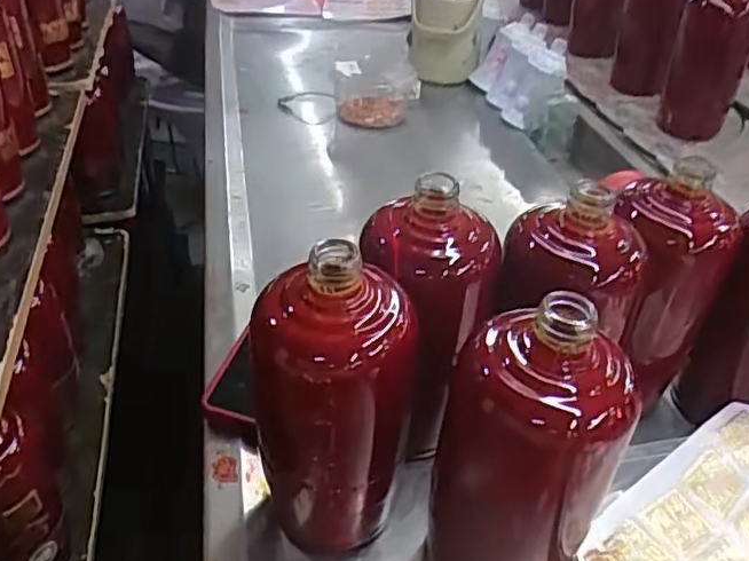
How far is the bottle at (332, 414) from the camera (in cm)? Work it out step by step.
Opposite edges: (334, 237), (334, 553)
Real size ≈ 16.9 cm
Apparent size = 553 − 237 = 316 px
Focal length ≈ 680 px
Depth = focal length × real size / apparent size = 680 × 16.9 / 316 = 36.4 cm
